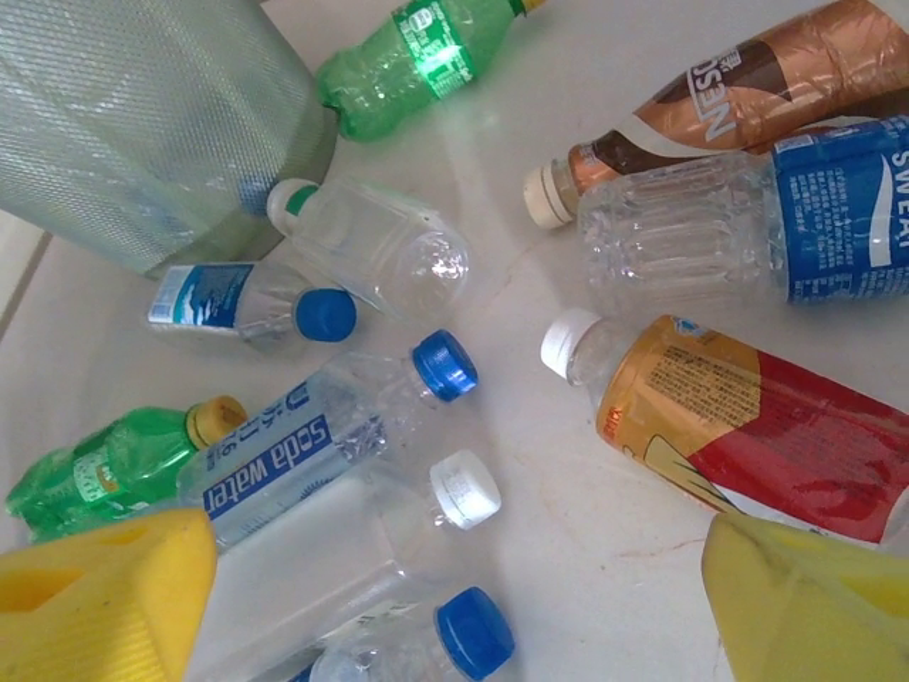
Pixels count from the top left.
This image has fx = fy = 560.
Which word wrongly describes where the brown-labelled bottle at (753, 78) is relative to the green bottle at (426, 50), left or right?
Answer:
Left.
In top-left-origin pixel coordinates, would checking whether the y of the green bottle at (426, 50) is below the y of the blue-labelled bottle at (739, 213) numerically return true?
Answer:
Yes.
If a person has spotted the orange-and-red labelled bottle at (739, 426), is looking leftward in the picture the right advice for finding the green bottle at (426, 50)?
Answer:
Yes.
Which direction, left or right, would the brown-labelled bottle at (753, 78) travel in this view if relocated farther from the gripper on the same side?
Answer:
Right.
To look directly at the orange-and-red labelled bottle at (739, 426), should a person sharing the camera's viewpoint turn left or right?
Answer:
Right.
